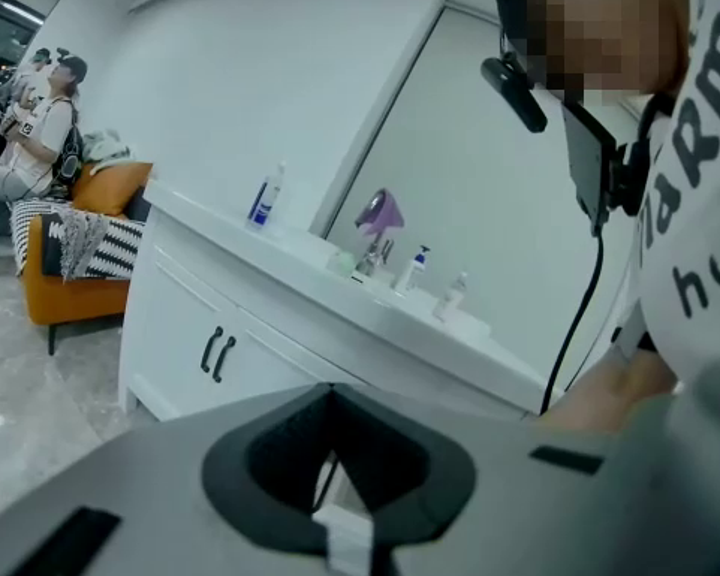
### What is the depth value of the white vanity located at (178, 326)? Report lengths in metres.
0.422 metres

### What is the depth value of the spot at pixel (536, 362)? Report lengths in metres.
0.966 metres

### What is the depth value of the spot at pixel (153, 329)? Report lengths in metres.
0.433 metres

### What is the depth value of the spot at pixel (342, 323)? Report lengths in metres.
0.375 metres

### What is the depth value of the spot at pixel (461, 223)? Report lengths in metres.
0.934 metres

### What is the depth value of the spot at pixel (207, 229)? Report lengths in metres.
0.349 metres

